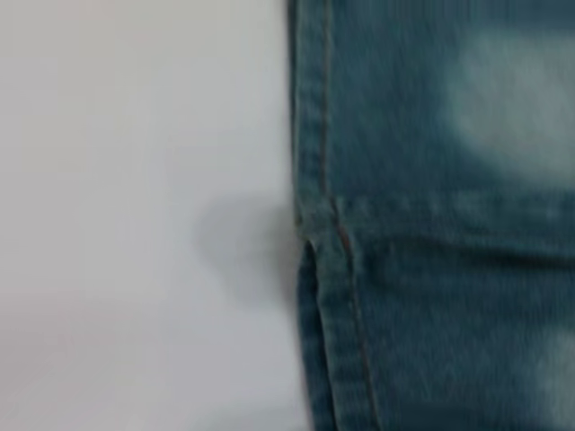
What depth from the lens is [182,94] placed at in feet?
0.942

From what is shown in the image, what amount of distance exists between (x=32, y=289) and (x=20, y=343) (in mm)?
24

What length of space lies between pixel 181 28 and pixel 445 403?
0.754ft

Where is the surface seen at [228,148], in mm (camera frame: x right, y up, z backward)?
(-27, 35, -276)

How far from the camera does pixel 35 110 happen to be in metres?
0.285

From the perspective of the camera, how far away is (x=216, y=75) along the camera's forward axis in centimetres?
29.0

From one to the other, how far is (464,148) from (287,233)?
9.4 cm

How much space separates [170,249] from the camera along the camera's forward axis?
25.8 centimetres

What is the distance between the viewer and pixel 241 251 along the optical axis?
257 millimetres

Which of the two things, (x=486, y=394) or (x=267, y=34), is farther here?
(x=267, y=34)

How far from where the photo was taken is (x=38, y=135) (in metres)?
0.280

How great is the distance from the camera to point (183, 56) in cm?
29.5

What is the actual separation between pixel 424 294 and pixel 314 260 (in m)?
0.050

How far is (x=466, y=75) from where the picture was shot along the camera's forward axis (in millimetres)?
276

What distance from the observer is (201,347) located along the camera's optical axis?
0.793 ft

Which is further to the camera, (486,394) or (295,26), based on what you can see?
(295,26)

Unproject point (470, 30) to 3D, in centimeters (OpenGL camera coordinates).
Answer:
(9.7, 9.7, -28.4)

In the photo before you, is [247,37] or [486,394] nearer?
[486,394]

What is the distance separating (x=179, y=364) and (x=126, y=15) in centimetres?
19.2

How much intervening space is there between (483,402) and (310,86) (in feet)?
0.552

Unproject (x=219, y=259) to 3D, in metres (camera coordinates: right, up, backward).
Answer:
(-0.029, -0.020, -0.256)
